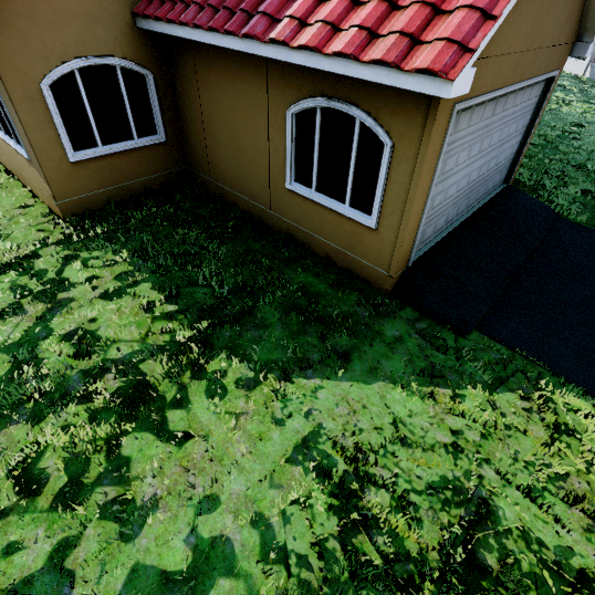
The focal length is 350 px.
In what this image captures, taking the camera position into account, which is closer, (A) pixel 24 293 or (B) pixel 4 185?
(A) pixel 24 293

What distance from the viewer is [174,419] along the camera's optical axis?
4270mm

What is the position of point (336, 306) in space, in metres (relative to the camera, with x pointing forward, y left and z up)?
(5.69, -0.65, -0.15)

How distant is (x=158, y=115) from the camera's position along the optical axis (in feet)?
25.2

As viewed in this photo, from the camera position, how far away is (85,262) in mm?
6455

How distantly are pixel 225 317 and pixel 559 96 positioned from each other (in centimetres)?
2461

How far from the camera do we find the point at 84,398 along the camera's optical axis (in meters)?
4.46

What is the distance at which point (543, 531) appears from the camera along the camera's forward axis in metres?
3.52

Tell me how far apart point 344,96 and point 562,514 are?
564 centimetres

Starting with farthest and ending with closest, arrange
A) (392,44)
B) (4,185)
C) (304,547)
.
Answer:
(4,185) > (392,44) > (304,547)

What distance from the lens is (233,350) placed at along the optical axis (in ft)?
16.6

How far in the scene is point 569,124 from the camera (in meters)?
14.6

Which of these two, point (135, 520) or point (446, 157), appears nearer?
point (135, 520)

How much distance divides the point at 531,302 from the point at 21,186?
36.5ft

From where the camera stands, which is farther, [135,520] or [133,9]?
[133,9]

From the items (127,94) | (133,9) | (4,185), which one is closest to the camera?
(133,9)

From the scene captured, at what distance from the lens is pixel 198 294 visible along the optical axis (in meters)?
5.90

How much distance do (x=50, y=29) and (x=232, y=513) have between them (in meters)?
7.65

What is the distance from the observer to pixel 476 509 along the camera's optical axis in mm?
3634

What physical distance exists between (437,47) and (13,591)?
6218 millimetres

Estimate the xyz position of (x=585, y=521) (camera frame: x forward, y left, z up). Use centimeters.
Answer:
(360, -301, -233)

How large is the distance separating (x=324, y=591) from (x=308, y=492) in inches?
31.3

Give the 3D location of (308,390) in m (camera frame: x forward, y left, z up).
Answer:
(4.60, -0.15, -1.20)
